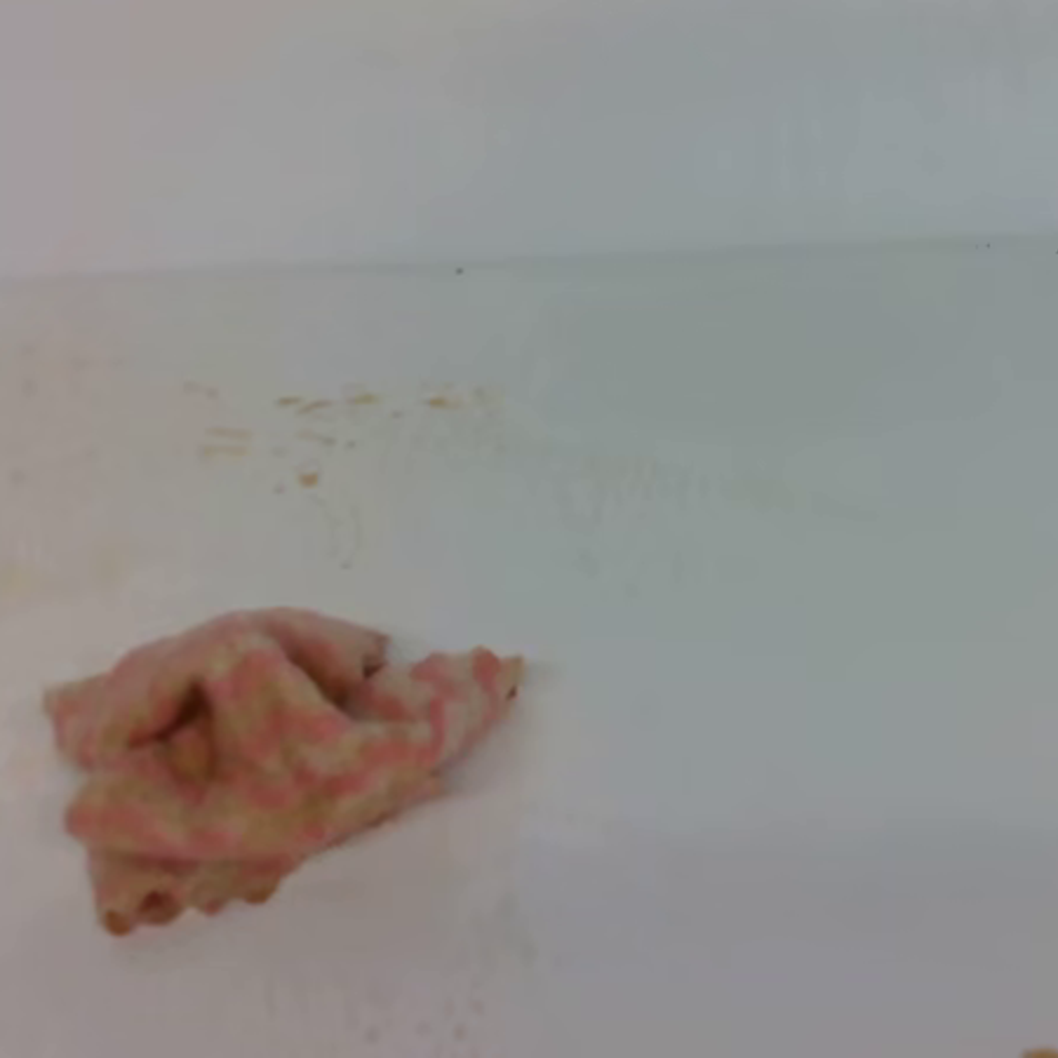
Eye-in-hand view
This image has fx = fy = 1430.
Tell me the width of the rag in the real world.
about 6.0 centimetres
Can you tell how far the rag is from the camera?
about 33.1 centimetres
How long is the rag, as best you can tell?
about 11.1 centimetres
